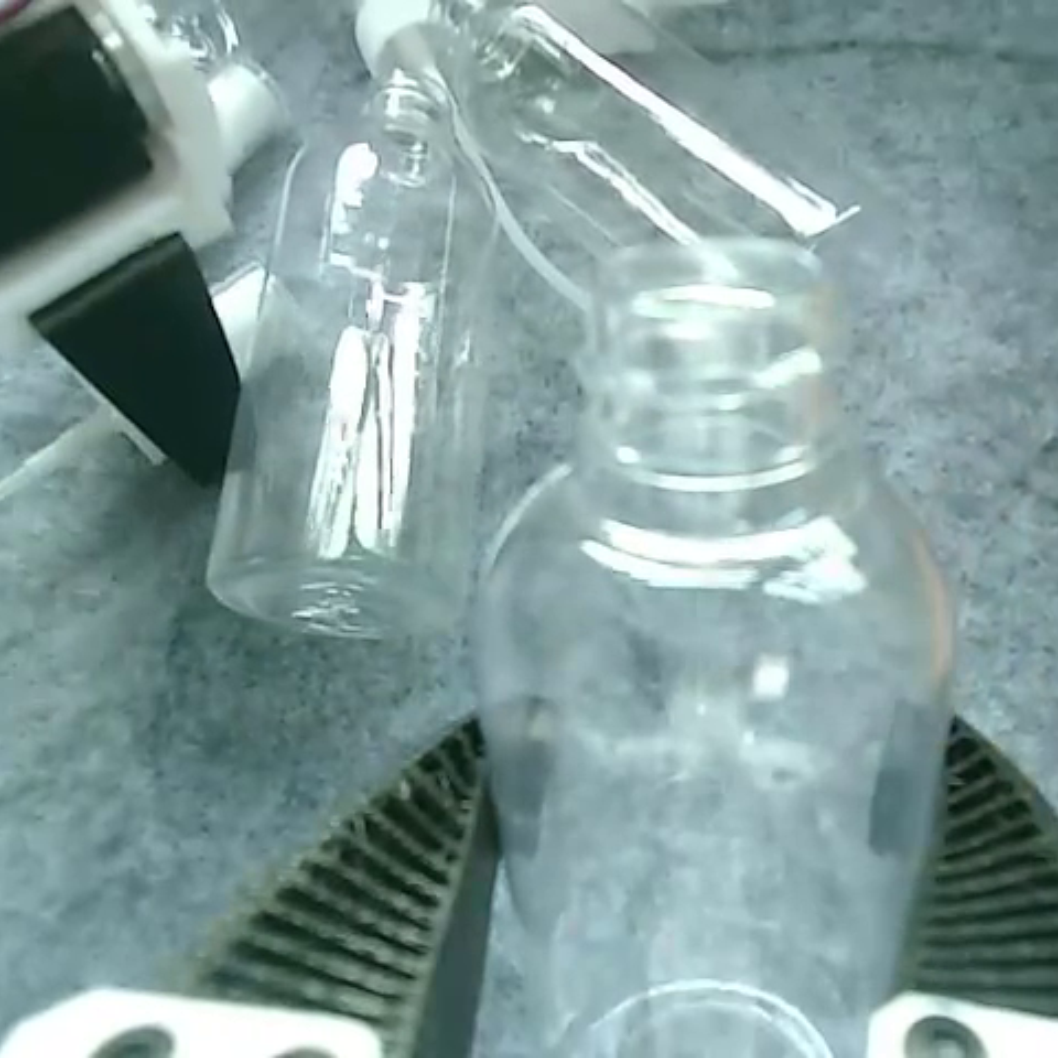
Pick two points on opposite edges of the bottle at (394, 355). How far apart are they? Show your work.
Real size: about 4.4 cm
Edges: (256, 331), (483, 372)
Size in pixels = sqrt((483 - 256)^2 + (372 - 331)^2) = 231 px
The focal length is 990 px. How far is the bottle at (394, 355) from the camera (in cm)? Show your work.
Depth = focal length * real size / size in pixels = 990 * 4.4 / 231 = 18.9 cm
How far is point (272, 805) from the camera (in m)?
0.172
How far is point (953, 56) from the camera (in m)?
0.233
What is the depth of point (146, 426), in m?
0.165
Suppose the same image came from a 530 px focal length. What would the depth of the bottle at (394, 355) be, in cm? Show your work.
Depth = focal length * real size / size in pixels = 530 * 4.4 / 231 = 10.1 cm
